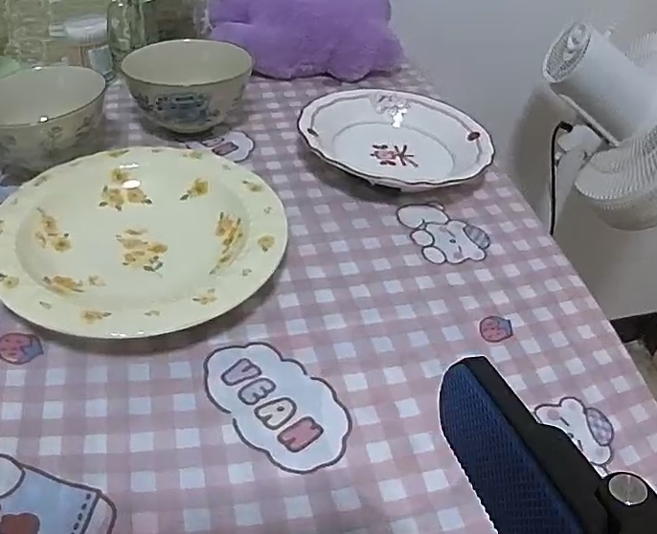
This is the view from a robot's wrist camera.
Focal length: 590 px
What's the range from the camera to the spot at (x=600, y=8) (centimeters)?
78.9 centimeters
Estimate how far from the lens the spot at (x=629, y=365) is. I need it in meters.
0.357 meters
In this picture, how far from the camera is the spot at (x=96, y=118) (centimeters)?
44.5 centimeters
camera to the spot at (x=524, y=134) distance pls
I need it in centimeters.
90.2 centimeters
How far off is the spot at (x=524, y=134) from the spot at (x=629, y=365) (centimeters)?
62.0 centimeters
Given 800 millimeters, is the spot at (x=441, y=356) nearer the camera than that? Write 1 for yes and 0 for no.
1
